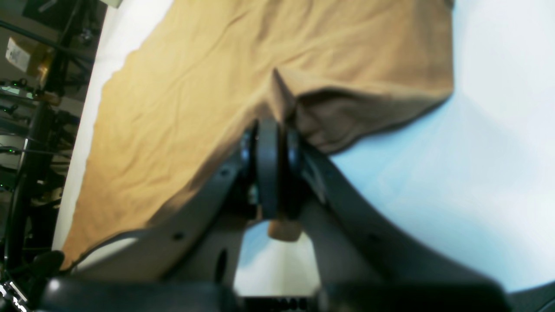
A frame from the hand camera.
depth to the surface at (373, 275)	4.9 cm
foreground pick, the surface at (473, 92) vs the surface at (253, 271)	the surface at (473, 92)
the surface at (21, 219) distance from the surface at (253, 271)	88.0 cm
